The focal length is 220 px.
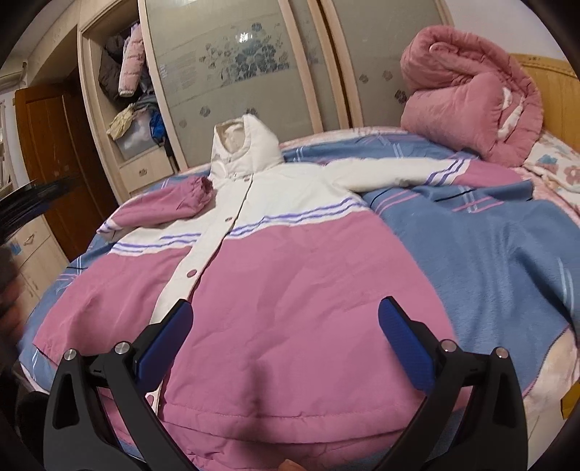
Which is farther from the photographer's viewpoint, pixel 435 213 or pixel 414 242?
pixel 435 213

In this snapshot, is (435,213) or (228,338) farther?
(435,213)

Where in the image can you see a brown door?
(47, 144)

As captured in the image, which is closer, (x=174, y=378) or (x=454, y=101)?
(x=174, y=378)

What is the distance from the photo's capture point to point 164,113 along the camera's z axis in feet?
3.18

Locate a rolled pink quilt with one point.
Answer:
[467,94]

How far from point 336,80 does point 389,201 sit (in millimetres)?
989

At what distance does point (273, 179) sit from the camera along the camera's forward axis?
0.52 meters

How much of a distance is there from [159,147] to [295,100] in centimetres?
85.5

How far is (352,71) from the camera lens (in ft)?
2.89

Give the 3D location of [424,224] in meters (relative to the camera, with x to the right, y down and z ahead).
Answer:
(0.181, -0.016, 0.254)

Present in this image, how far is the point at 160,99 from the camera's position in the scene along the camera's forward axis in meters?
0.92

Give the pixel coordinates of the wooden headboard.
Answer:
(558, 83)

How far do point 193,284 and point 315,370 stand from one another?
17.1cm

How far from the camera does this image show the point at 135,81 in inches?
33.85

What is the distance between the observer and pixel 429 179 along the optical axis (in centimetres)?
31.4

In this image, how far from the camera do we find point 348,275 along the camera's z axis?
20.5 cm

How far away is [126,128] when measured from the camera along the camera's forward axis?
1028 mm

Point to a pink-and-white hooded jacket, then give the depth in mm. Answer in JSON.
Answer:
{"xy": [290, 290], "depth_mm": 207}

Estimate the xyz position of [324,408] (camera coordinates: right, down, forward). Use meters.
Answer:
(0.025, 0.113, 0.113)

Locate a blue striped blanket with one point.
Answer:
(489, 236)

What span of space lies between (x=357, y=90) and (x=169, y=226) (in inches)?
43.01
